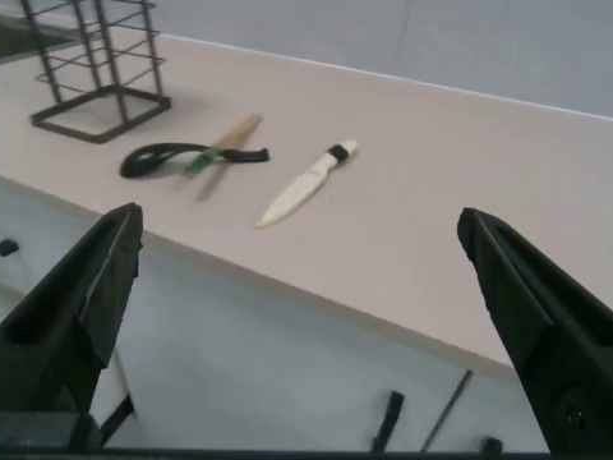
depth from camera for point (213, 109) It's 59.0 centimeters away.
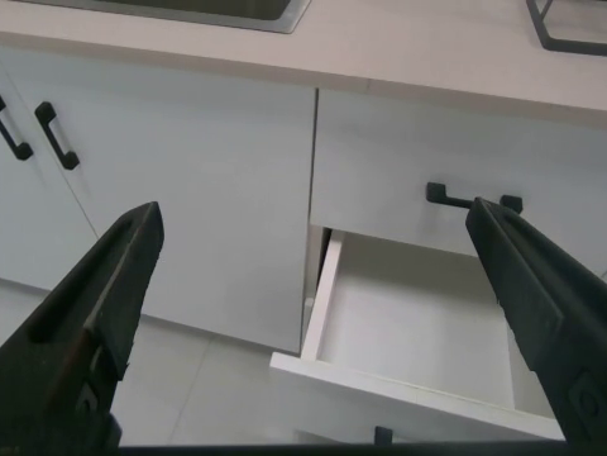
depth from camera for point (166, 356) It's 91.6 centimeters away.
